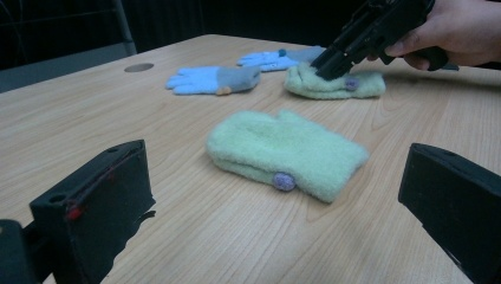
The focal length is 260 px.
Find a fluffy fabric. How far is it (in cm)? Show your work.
Pixel: (280, 150)
Endpoints: (216, 125), (351, 174)
Apparent span = √((351 - 216)² + (174 - 125)²) = 144 px
True span ≈ 10.9 cm
Distance = focal length · true span / apparent span = 260 · 10.9 / 144 = 19.7 cm
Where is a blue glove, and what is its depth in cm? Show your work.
Pixel: (216, 79)
Endpoints: (168, 81), (259, 81)
Apparent span = 259 - 168 = 91 px
True span ≈ 12.8 cm
Distance = focal length · true span / apparent span = 260 · 12.8 / 91 = 36.6 cm
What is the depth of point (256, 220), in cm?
16.1
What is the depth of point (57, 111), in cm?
31.1
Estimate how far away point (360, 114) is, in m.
0.266
